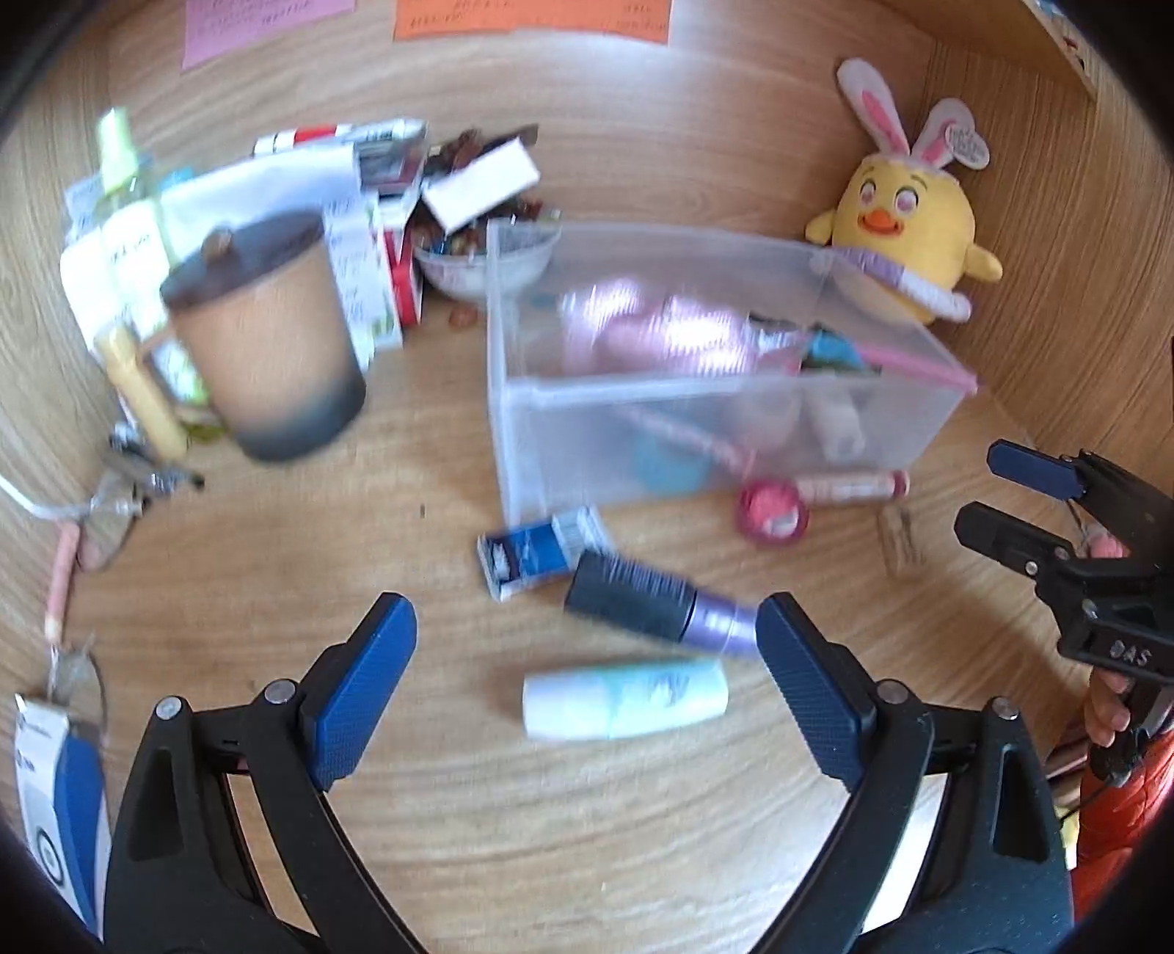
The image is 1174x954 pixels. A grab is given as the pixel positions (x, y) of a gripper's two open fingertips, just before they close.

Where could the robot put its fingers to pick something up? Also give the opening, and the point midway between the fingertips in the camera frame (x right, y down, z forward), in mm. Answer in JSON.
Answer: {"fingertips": [[872, 558], [927, 553]], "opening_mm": 45, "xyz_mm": [164, 42, 191]}

